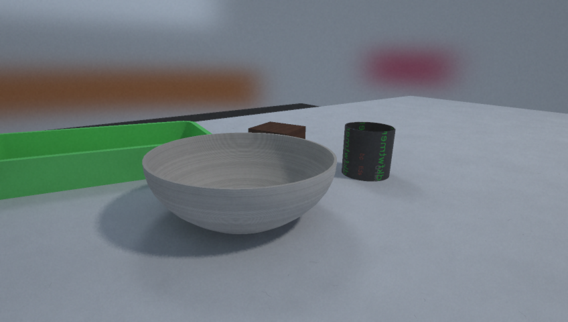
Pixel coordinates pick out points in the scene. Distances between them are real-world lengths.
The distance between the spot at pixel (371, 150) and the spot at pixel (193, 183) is 0.179 meters.
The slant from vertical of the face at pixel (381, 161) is 1 deg.
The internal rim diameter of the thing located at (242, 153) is 0.143 meters.
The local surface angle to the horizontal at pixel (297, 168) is 55 deg.
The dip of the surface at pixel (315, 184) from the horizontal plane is 86 deg.
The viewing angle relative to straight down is 72 deg.
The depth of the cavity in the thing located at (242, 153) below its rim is 0.046 meters.
